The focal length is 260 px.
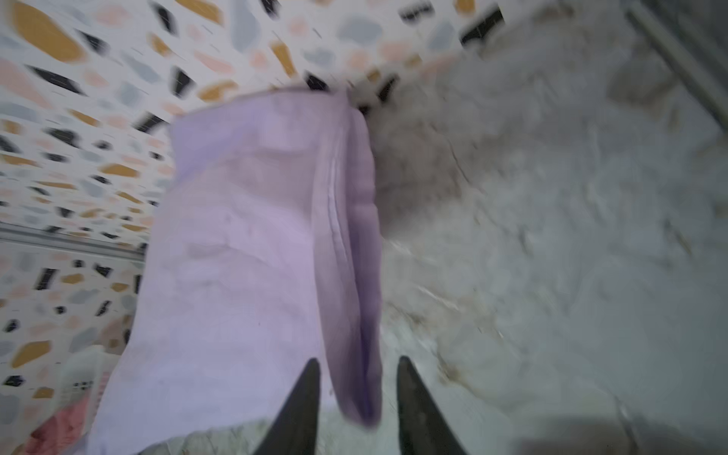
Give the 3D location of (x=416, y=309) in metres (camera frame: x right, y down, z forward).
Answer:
(0.070, 0.094, 0.304)

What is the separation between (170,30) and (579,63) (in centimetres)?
48.2

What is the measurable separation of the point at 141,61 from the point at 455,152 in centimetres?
43.4

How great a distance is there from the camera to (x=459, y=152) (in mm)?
327

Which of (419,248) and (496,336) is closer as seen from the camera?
(496,336)

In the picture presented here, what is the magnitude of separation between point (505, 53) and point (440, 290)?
0.295 m

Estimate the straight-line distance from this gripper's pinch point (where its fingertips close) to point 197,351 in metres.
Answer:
0.183

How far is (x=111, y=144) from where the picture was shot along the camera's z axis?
0.450 metres

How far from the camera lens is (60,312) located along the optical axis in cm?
64.1

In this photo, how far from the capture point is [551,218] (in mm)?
256

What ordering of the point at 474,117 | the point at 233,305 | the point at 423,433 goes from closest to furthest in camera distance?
the point at 423,433, the point at 233,305, the point at 474,117

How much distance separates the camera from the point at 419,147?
1.182 feet

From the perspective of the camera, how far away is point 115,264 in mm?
758

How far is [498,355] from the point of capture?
25.0 centimetres

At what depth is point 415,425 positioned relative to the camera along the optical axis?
0.216 ft

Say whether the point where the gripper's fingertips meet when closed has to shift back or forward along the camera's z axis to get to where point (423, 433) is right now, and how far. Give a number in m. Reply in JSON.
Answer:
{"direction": "back", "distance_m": 0.033}

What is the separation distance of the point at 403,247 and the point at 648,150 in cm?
24.6

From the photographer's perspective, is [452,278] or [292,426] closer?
[292,426]

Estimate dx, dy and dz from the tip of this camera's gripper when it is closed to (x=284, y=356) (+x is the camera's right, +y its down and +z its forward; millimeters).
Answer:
(-54, 42, 97)

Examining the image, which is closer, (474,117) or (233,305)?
(233,305)

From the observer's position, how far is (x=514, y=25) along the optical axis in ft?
1.087

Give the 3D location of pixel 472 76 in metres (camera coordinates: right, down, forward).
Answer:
(0.154, -0.189, 0.345)

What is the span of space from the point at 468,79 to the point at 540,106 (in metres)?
0.100

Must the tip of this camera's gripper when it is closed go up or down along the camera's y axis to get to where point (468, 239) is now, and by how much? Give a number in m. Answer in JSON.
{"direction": "up", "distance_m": 0.035}

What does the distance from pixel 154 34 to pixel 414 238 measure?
0.405 metres

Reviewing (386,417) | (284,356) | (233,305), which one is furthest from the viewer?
(386,417)

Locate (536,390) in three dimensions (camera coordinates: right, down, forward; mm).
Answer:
(160, 139, 229)
